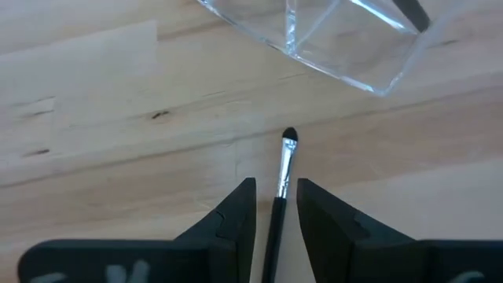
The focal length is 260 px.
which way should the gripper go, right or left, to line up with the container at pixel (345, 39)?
Right.

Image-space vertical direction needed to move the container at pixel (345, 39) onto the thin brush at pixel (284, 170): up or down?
Down.

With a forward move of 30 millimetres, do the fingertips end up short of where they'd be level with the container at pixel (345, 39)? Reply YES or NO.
YES.

